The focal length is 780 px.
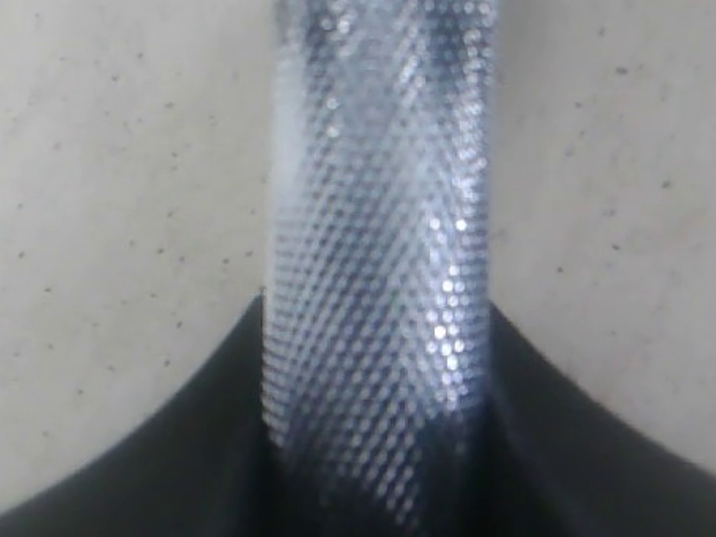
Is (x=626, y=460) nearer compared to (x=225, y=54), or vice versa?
(x=626, y=460)

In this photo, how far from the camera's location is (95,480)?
0.245 feet

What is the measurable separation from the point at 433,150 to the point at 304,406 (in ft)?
0.109

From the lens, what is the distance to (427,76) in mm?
88

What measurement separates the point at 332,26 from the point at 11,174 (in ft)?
0.318

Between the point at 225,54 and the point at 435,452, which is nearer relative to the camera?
the point at 435,452

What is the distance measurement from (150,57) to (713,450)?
0.391 feet

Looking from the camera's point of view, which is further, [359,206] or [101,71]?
[101,71]

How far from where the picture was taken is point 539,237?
0.129 m

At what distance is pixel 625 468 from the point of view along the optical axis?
75 millimetres

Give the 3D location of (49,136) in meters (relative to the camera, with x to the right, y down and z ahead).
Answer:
(-0.061, -0.026, 0.155)

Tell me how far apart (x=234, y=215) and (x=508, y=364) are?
0.064m

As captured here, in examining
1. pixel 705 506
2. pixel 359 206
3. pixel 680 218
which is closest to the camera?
pixel 705 506

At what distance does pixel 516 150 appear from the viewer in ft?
0.424

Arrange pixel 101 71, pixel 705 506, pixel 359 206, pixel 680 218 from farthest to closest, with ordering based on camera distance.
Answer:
pixel 101 71 → pixel 680 218 → pixel 359 206 → pixel 705 506

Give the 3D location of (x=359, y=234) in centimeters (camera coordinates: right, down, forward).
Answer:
(0.0, -0.4, 8.9)

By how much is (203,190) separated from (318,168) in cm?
6.1

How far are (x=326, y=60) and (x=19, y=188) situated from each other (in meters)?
0.094

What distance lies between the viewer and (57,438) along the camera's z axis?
15.5 cm

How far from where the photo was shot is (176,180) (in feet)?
0.482

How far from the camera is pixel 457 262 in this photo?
0.092 meters

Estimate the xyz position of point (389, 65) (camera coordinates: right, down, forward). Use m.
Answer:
(0.004, -0.023, 0.087)

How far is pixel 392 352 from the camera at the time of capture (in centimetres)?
8.9
